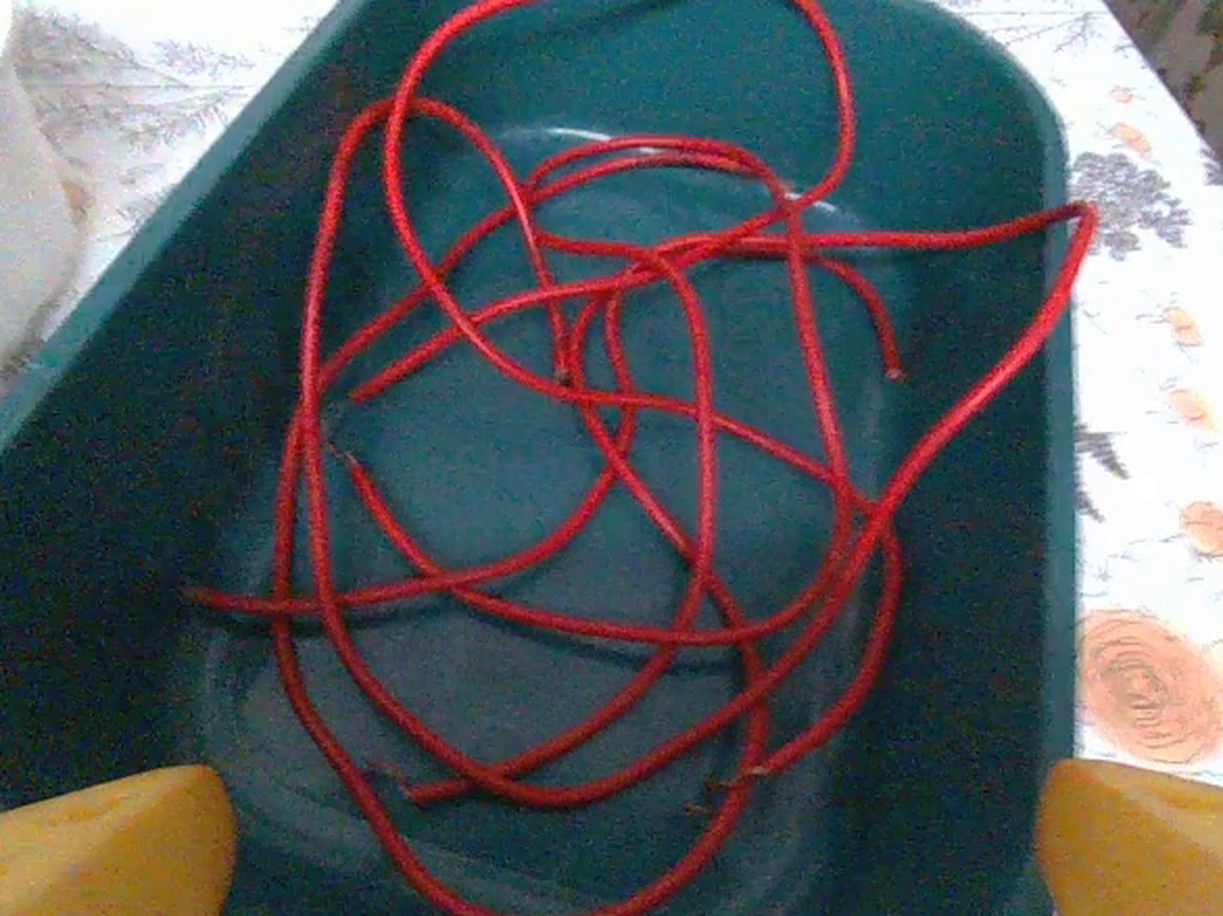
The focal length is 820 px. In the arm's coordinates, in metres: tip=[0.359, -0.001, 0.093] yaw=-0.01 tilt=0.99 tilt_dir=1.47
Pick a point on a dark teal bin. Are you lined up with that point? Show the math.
Dark teal bin: pixel (877, 877)
Spot straight below the gripper: (583, 886)
Gap right in the picture ≈ 0.051 m
Gap up in the picture ≈ -0.001 m
Picture right, in the arm's axes = (cos(yaw), sin(yaw)) = (cos(-0.01), sin(-0.01)) = (1.000, -0.010)
Picture up, in the arm's axes = (-sin(yaw), cos(yaw)) = (0.010, 1.000)
Move = gap right × picture right + gap up × picture up = 0.051 × (1.000, -0.010) + (-0.001) × (0.010, 1.000) = (0.051, -0.002) m
Goal = tip + move = (0.359, -0.001) + (0.051, -0.002) = (0.410, -0.003) m
Length of the move = √(0.051² + (-0.002)²) = 0.051 m
Lined up (within 0.02 m)? 0.051 ≥ 0.02, so no
